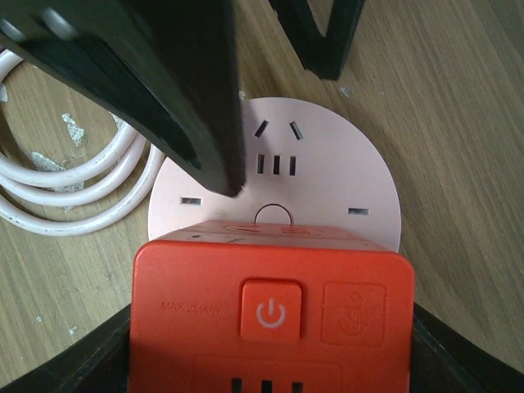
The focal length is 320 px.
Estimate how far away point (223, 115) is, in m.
0.072
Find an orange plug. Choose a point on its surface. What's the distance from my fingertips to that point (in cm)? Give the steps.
Where the fingertips would meet: pixel (264, 307), depth ≈ 9.6 cm
Orange plug: pixel (275, 315), depth ≈ 6.7 cm
Ahead = object depth - fingertip depth = 6.7 - 9.6 = -2.9 cm
Right of the fingertips ≈ 0.2 cm
Down from the fingertips ≈ -0.8 cm
Straight-line distance = √(ahead² + right² + down²) = √((-2.9)² + 0.2² + (-0.8)²) = 3.0 cm
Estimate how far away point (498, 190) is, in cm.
15.3
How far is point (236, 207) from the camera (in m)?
0.126
